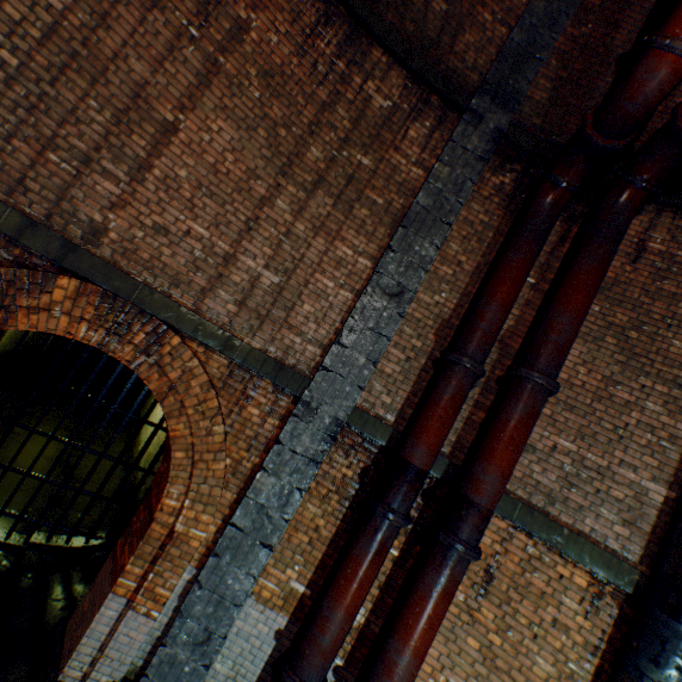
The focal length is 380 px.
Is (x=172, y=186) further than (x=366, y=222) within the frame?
No

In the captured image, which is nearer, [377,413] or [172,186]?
[172,186]

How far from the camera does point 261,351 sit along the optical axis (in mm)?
5153

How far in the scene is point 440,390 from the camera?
4864mm

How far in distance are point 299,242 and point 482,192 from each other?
2.95m

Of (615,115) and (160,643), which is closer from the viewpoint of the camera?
(615,115)

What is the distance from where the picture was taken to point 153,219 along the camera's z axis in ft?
14.8

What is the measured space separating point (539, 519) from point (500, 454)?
1091 mm

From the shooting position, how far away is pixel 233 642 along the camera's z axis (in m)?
4.95

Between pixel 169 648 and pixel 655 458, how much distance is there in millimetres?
6309

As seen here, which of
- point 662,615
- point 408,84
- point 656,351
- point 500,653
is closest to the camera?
point 662,615

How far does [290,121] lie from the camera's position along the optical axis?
509 centimetres

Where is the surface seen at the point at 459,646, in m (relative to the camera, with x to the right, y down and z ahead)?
(1.43, 3.69, 4.80)

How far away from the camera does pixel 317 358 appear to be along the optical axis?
533cm

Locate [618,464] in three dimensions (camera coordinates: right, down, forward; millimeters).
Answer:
(3443, 1526, 4900)

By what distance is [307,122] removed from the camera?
204 inches

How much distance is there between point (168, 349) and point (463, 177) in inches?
188

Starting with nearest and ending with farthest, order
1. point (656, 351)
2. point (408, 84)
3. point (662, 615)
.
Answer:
point (662, 615), point (656, 351), point (408, 84)

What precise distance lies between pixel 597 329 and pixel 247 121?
5517 mm

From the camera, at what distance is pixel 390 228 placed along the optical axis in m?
5.60

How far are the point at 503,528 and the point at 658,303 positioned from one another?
145 inches

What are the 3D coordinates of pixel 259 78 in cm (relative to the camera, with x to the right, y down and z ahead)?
(-107, -344, 483)

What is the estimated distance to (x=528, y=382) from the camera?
470 centimetres
